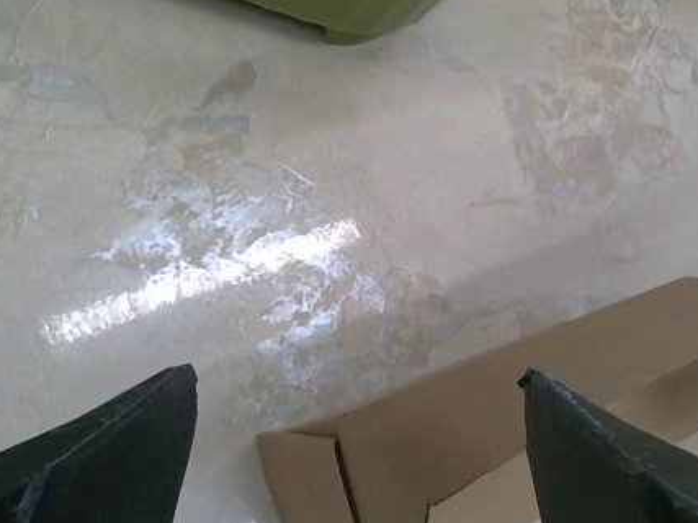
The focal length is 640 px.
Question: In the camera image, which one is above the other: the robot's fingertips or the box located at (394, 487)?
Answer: the robot's fingertips

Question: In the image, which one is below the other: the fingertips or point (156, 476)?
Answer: point (156, 476)

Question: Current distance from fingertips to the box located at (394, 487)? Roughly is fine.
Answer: 42 millimeters

